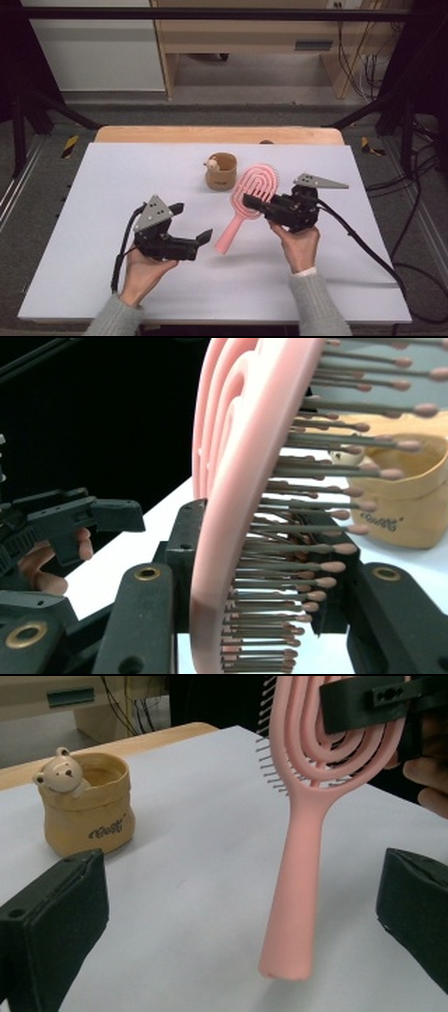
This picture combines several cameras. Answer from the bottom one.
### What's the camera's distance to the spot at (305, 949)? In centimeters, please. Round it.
17 centimeters

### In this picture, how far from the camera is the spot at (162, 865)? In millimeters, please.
295 millimeters

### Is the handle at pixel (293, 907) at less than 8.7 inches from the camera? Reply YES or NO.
YES

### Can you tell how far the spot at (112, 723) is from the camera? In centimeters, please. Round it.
156 centimeters

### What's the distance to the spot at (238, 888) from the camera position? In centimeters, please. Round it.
29 centimeters

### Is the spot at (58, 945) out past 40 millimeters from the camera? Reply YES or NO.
YES

